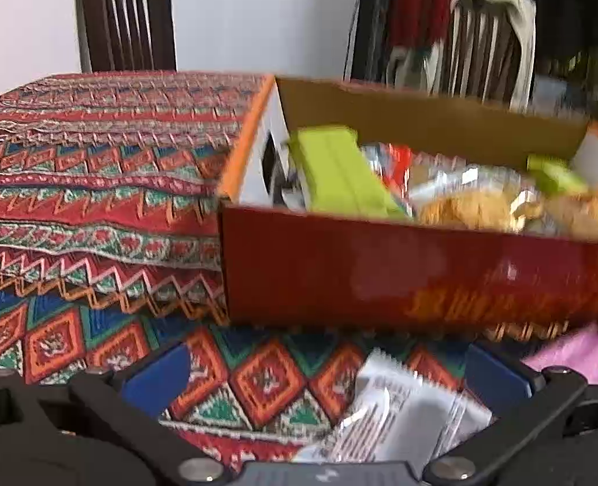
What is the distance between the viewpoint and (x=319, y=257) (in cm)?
18.1

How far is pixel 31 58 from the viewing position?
0.580 meters

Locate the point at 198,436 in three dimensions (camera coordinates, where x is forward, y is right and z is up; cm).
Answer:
(15.9, -4.1, -7.7)

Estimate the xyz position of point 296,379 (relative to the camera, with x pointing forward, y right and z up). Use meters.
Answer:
(0.186, -0.002, -0.061)

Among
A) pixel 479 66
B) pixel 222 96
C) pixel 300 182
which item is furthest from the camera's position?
pixel 479 66

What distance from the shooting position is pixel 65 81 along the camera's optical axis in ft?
1.940

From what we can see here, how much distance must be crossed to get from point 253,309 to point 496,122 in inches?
11.68

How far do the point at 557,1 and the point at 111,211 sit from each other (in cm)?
381.5

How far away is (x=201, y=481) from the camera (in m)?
0.058

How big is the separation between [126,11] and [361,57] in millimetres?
1127

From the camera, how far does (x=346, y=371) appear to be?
0.628 feet

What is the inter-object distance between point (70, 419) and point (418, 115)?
35.9 cm

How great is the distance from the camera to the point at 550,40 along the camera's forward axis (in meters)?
2.907

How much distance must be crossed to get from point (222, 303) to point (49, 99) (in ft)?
1.603

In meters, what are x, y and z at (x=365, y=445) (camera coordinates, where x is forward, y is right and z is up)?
(0.142, 0.023, -0.072)

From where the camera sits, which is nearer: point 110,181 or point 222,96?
point 110,181

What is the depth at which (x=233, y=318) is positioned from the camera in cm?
20.9

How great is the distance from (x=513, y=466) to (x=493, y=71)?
1705 mm

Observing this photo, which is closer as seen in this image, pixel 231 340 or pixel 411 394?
pixel 411 394

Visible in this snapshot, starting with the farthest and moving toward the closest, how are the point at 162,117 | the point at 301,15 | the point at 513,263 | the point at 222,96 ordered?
the point at 301,15 > the point at 222,96 > the point at 162,117 > the point at 513,263

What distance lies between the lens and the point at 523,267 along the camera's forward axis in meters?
0.180

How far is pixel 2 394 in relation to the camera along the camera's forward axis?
0.251 ft
